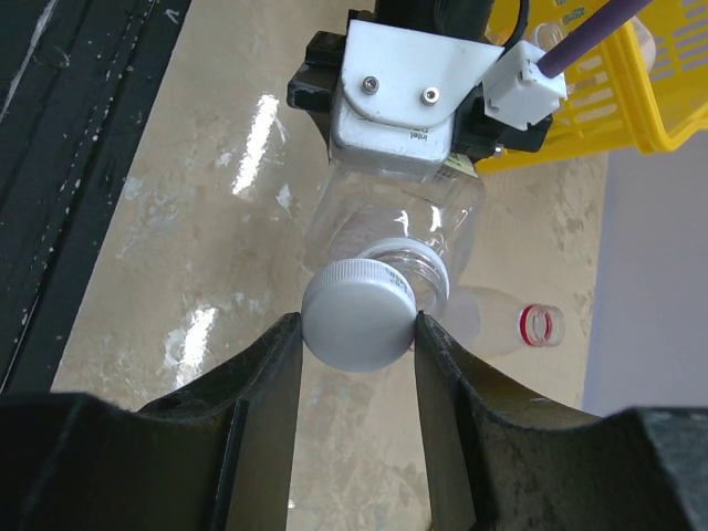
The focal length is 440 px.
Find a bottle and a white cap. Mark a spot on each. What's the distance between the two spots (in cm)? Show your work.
Bottle: pixel (485, 320), depth ≈ 32.6 cm
White cap: pixel (357, 303), depth ≈ 13.4 cm
Offset in the image plane ≈ 9.7 cm
Depth offset = 32.6 − 13.4 = 19.2 cm
Total distance = √(offset in the image plane² + depth offset²) = √(9.7² + 19.2²) = 21.5 cm
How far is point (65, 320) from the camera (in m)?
0.342
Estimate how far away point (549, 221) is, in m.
0.676
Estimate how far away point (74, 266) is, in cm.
34.8
